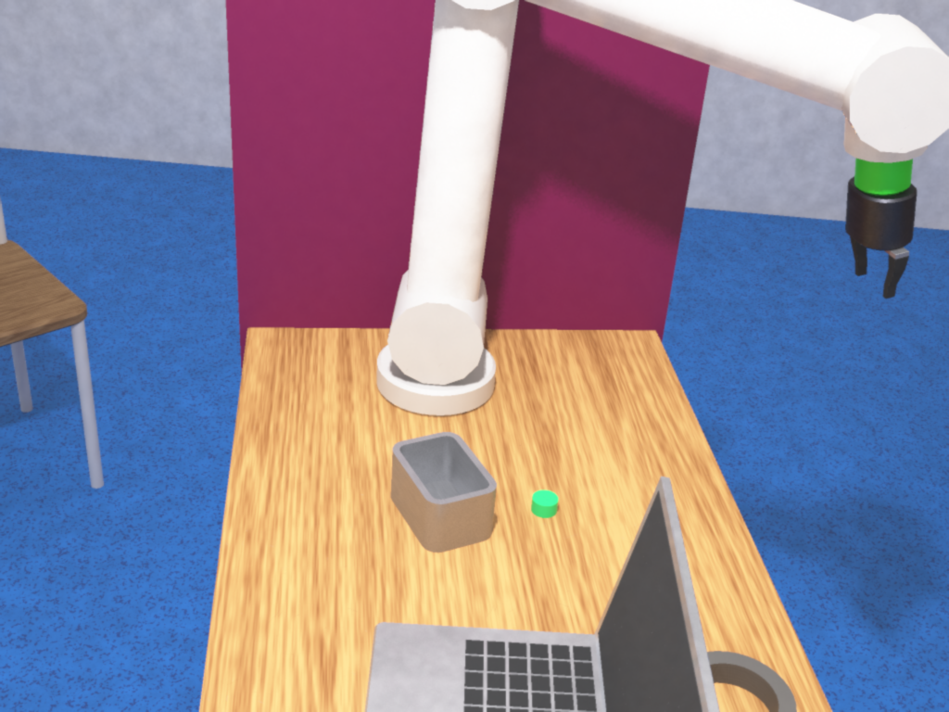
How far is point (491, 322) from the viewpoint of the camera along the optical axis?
60.44 inches

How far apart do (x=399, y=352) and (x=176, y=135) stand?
10.466 feet

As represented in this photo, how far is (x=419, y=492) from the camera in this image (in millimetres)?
1141

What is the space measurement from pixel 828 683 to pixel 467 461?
1.411 m

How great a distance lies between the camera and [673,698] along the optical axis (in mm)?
819

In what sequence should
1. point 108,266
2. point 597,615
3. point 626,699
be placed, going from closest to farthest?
point 626,699 → point 597,615 → point 108,266

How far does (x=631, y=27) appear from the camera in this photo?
1150mm

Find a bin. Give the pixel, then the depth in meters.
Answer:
(443, 480), 1.250 meters

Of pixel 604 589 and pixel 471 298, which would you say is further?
pixel 471 298

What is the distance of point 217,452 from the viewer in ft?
9.214

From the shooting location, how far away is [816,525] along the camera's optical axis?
107.23 inches

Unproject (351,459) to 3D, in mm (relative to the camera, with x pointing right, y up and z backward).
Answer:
(-134, -113, -1276)

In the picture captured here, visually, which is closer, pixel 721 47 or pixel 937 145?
pixel 721 47

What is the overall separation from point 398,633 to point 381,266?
0.567 m

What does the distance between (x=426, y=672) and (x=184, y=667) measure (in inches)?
53.58

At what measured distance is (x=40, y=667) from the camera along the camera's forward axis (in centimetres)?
220.0

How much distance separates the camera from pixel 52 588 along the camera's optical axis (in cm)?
238.1

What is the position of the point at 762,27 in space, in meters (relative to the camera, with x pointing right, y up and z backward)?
(0.279, 0.318, -1.135)
